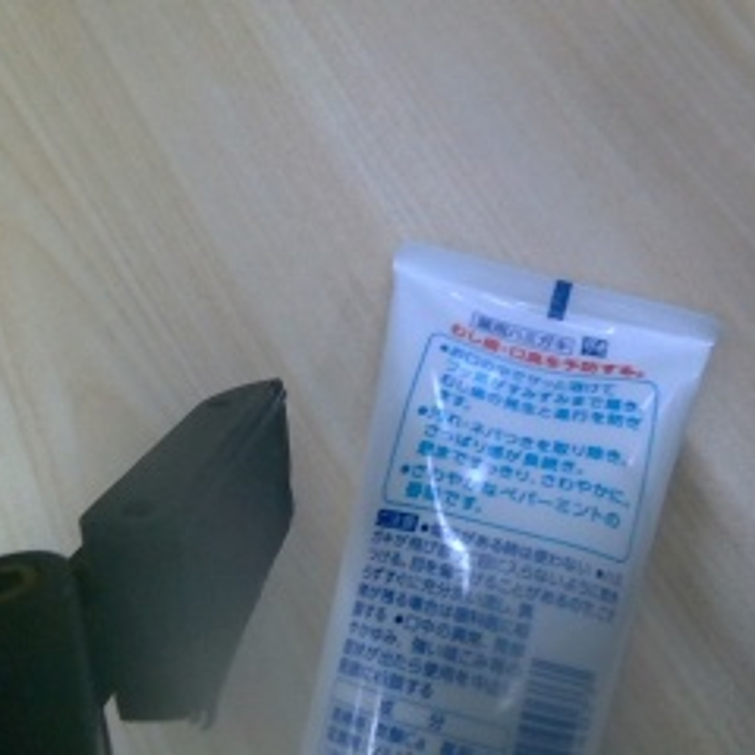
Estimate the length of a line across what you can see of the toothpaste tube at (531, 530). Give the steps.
Physical size ≈ 4.7 cm
Endpoints: (363, 499), (647, 553)
Size in the image = √((647 - 363)² + (553 - 499)²) = 289 px
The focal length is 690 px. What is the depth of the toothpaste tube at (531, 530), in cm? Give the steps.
Depth = focal length × physical size / size in the image = 690 × 4.7 / 289 = 11.2 cm
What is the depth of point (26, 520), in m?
0.132
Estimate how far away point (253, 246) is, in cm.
14.2
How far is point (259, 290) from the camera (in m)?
0.140
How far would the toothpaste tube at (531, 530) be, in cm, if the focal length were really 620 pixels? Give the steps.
Depth = focal length × physical size / size in the image = 620 × 4.7 / 289 = 10.1 cm
